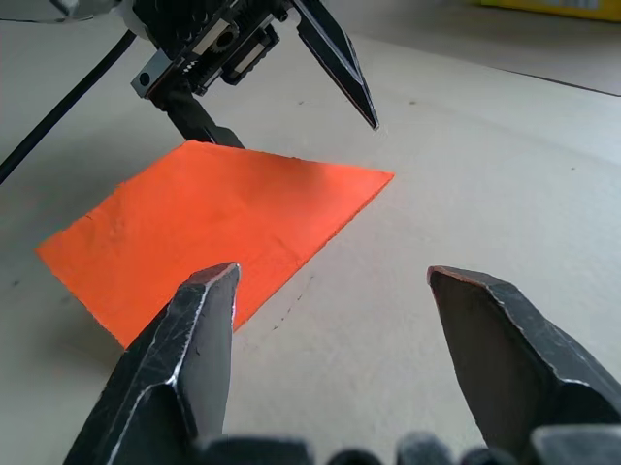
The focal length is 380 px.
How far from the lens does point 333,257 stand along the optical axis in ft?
0.592

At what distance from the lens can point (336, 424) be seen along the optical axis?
5.36 inches

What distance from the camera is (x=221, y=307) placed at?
85 mm

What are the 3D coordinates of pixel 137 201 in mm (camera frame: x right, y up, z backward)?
(-72, 11, -157)

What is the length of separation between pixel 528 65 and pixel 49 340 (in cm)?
32.5

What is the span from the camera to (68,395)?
6.17 inches

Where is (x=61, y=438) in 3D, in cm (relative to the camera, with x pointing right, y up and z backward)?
(-9.7, -8.1, -14.6)

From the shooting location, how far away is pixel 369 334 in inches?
6.14

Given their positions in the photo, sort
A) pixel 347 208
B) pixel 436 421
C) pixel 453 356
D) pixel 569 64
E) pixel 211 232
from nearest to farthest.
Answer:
pixel 453 356, pixel 436 421, pixel 211 232, pixel 347 208, pixel 569 64

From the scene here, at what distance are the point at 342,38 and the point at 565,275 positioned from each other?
143mm

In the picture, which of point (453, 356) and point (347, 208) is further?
point (347, 208)

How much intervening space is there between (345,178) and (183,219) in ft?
0.260

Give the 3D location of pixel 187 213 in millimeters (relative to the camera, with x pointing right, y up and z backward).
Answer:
(-51, 7, -158)

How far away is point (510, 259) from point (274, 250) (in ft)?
0.337

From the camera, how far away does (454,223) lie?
18.2 centimetres

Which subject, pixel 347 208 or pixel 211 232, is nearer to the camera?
pixel 211 232

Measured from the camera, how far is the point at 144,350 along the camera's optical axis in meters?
0.064

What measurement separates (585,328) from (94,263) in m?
0.187

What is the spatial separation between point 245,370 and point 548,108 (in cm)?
22.2

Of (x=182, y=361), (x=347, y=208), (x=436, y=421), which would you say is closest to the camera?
(x=182, y=361)

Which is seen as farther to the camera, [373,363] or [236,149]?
[236,149]

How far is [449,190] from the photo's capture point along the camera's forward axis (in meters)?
0.195

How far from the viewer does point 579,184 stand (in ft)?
0.603
